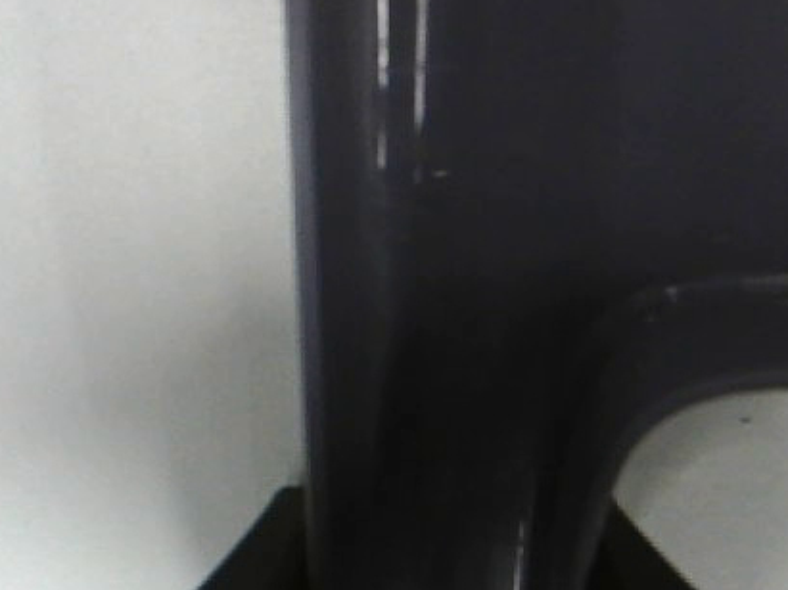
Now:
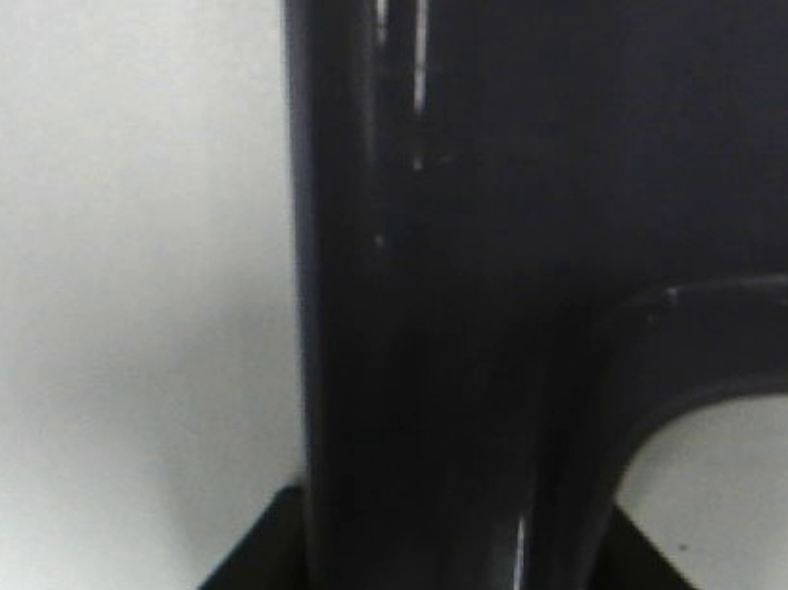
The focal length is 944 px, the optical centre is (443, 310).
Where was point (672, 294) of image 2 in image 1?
moved
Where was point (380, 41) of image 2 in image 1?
moved
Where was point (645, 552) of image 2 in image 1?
on the gripper
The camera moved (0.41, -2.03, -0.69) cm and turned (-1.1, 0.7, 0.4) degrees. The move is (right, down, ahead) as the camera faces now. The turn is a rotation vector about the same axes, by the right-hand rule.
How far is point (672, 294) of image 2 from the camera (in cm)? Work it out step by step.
Match in image 1: it moved, so can't triangulate
Depth ≈ 11.2 cm
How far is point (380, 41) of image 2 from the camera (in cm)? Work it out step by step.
Match in image 1: it moved, so can't triangulate
Depth ≈ 9.9 cm
